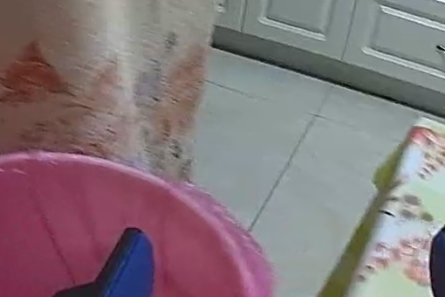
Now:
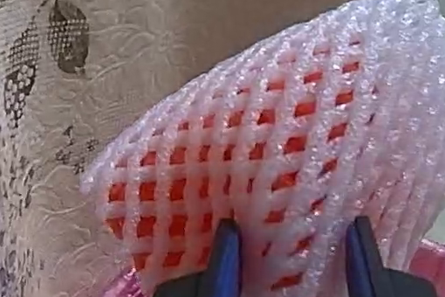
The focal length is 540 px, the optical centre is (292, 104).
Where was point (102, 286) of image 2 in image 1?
out of view
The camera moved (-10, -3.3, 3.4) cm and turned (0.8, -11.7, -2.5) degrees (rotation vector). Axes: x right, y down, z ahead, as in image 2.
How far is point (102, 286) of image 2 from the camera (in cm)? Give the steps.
In image 1: out of view, so can't triangulate
Depth ≈ 24.2 cm
